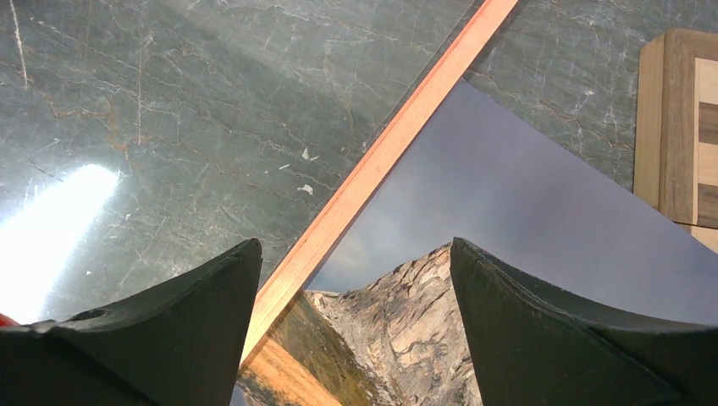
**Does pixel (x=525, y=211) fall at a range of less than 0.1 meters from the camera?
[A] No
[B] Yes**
A

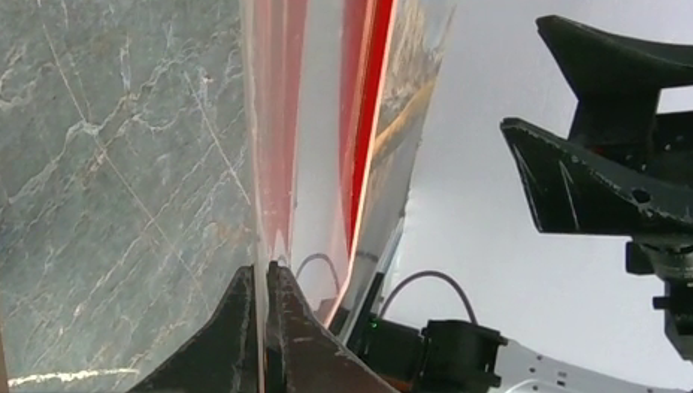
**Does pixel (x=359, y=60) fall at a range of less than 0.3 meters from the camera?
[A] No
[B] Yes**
A

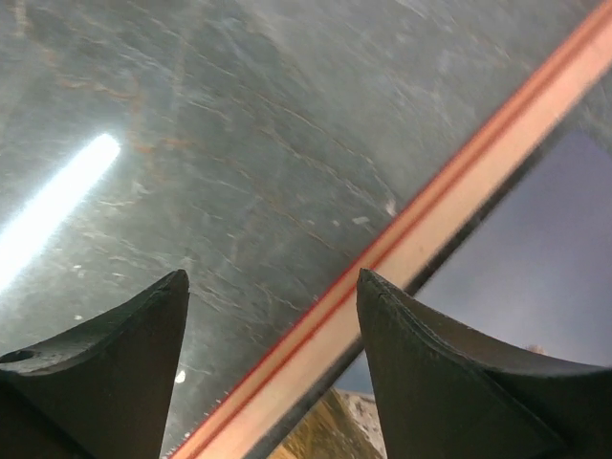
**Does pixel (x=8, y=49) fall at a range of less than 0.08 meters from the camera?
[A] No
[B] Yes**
A

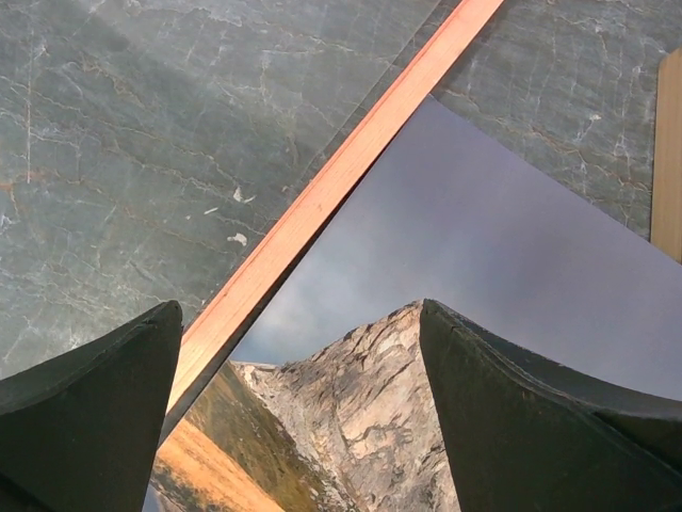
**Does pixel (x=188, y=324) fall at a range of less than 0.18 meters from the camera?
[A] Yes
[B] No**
B

